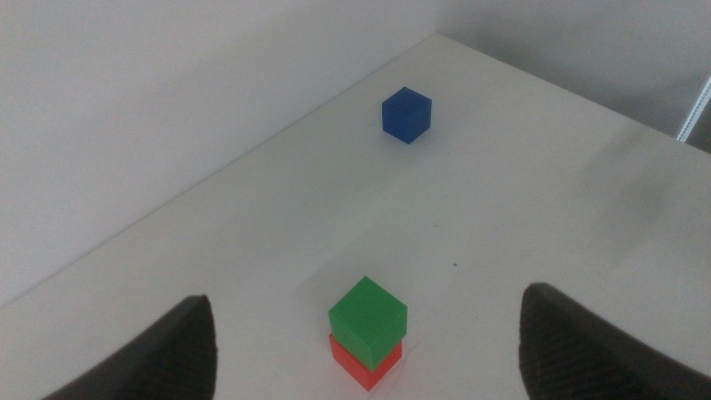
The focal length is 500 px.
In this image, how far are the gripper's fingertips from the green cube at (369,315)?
12.3 inches
